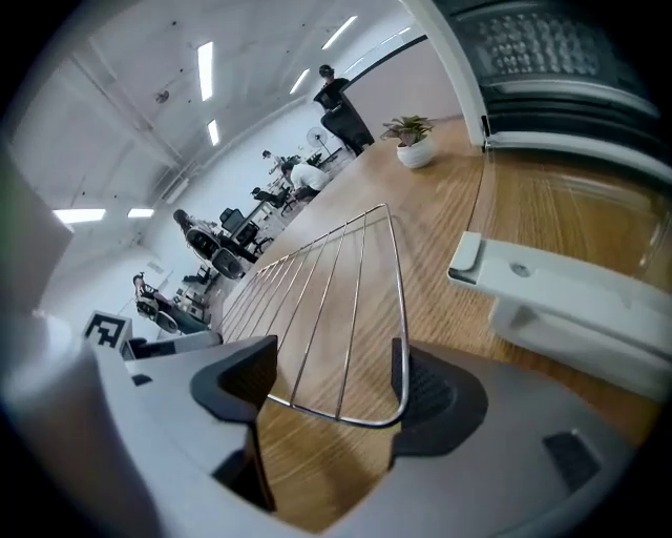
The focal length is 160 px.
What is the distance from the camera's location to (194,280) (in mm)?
3872

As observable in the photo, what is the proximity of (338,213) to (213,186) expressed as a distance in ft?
16.55

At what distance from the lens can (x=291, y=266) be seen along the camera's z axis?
0.886ft

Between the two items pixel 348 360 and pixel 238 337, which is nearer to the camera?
pixel 348 360

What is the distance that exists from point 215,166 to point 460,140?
5.37 meters

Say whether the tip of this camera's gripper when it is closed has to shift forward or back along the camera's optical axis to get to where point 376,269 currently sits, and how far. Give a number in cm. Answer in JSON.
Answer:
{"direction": "forward", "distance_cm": 4.8}

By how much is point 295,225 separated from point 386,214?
0.27 meters

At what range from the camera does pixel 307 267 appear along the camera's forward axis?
236 mm

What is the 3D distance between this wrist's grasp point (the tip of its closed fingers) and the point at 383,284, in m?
0.07

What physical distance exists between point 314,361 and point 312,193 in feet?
8.75

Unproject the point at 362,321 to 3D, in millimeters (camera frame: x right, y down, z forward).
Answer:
(24, 50, 128)

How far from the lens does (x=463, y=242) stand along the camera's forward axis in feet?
0.21

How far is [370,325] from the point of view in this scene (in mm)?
122

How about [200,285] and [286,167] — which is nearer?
[286,167]

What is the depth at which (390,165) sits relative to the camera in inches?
11.68

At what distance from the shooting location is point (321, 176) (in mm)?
2342

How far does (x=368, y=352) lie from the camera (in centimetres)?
10.9

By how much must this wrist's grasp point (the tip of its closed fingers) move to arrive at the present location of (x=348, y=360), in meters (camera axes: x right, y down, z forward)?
(0.017, 0.025, 0.006)

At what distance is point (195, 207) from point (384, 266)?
5.24 m

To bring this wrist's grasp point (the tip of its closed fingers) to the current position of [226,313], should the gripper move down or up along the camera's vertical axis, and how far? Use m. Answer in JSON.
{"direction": "down", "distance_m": 0.075}

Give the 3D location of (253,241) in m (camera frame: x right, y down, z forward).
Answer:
(-1.666, -0.430, 3.017)

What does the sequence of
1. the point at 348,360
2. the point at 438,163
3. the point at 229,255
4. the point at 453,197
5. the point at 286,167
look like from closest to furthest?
the point at 348,360
the point at 453,197
the point at 438,163
the point at 229,255
the point at 286,167

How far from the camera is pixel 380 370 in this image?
95 millimetres

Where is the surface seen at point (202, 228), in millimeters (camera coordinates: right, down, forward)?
(-1548, -392, 1505)

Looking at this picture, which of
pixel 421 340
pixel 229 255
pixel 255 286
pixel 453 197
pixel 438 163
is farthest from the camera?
pixel 229 255

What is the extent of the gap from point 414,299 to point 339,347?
0.238ft

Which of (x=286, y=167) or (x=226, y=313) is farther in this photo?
(x=286, y=167)
